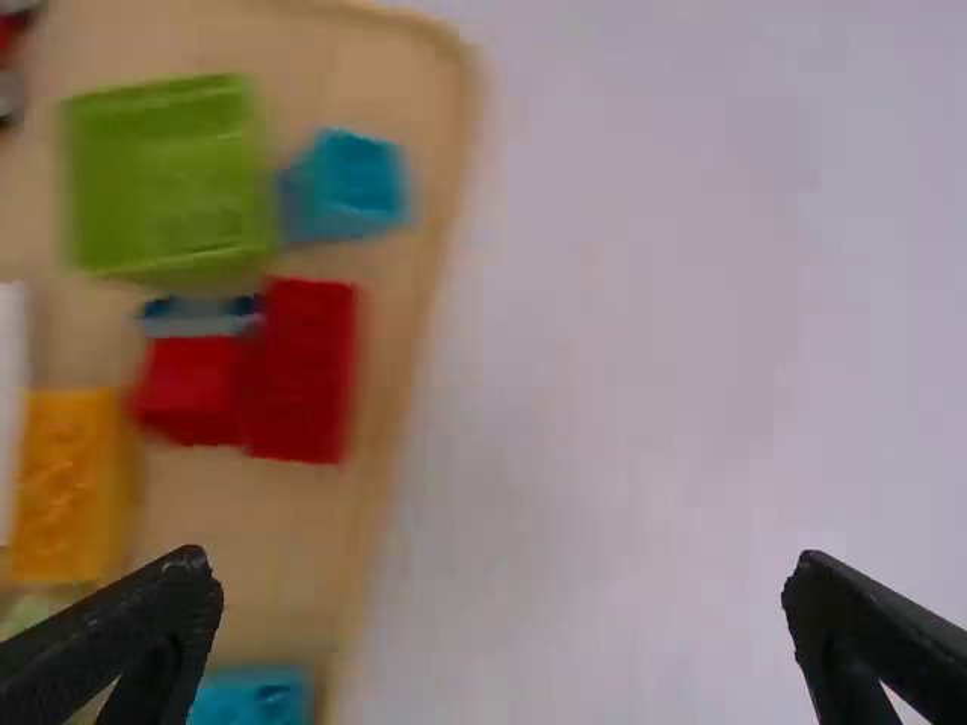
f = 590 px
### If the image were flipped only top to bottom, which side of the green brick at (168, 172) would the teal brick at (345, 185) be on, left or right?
right

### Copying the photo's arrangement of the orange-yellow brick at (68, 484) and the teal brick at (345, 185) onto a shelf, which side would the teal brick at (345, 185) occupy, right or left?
right

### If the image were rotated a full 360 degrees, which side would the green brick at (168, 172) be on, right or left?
left

